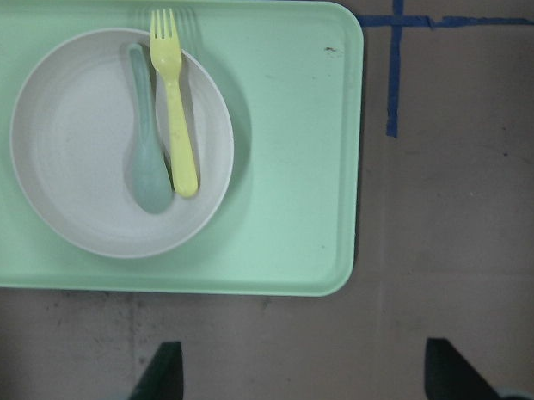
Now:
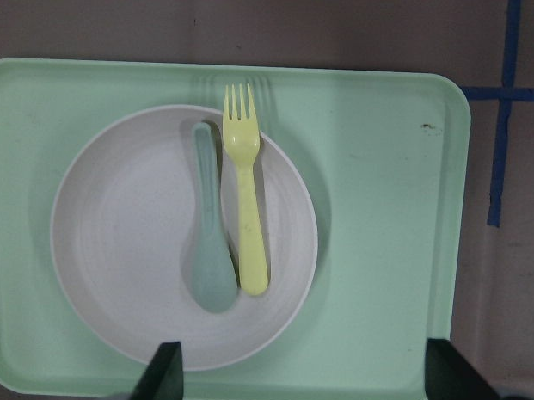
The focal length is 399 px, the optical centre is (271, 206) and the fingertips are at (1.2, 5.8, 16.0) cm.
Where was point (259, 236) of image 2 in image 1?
[187, 143]
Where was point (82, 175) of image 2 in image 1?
[36, 93]
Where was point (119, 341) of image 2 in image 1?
[73, 234]
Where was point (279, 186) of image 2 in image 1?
[204, 101]
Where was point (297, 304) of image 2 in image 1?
[219, 199]
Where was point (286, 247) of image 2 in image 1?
[212, 155]
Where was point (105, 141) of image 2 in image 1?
[54, 61]
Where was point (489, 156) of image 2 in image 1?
[385, 76]
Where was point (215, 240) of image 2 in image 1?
[151, 149]
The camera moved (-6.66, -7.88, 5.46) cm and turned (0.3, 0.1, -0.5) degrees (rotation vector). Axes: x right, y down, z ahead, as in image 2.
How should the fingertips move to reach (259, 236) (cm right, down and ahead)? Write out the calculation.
Same point in image 1: (187, 143)
Lens distortion: small
Corrected for the turn = (187, 143) rotated by (-0.3, -0.1, 0.5) degrees = (187, 144)
Parallax in y = 144 - 236 = -92 px
Pixels from centre = 144 - 206 = -62 px
Depth = (focal length * move down - pixels from centre * move ahead) / parallax = (399 * (-7.88) - (-62) * 5.46) / (-92) = (-3144.12 - (-338.52)) / (-92) = -2805.6 / (-92) = 30.5 cm
Right of the camera = (x - centre x) * depth / focal length = (259 - 271) * 30.5 / 399 = -0.9 cm
Down from the camera = (y - centre y) * depth / focal length = (236 - 206) * 30.5 / 399 = 2.3 cm
From the fingertips = (right, down, depth) - fingertips = (-0.9, 2.3, 30.5) - (1.2, 5.8, 16.0) = (-2.1, -3.5, 14.5) cm
Would closing now pinch that exact spot? no
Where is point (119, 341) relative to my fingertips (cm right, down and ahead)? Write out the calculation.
Same point in image 1: (73, 234)
Lens distortion: small
Corrected for the turn = (73, 234) rotated by (-0.3, -0.1, 0.5) degrees = (72, 234)
Parallax in y = 234 - 341 = -107 px
Pixels from centre = 234 - 206 = 28 px
Depth = (focal length * move down - pixels from centre * move ahead) / parallax = (399 * (-7.88) - 28 * 5.46) / (-107) = (-3144.12 - 152.88) / (-107) = -3297 / (-107) = 30.8 cm
Right of the camera = (x - centre x) * depth / focal length = (119 - 271) * 30.8 / 399 = -11.7 cm
Down from the camera = (y - centre y) * depth / focal length = (341 - 206) * 30.8 / 399 = 10.4 cm
From the fingertips = (right, down, depth) - fingertips = (-11.7, 10.4, 30.8) - (1.2, 5.8, 16.0) = (-12.9, 4.6, 14.8) cm
Would closing now pinch that exact spot? no
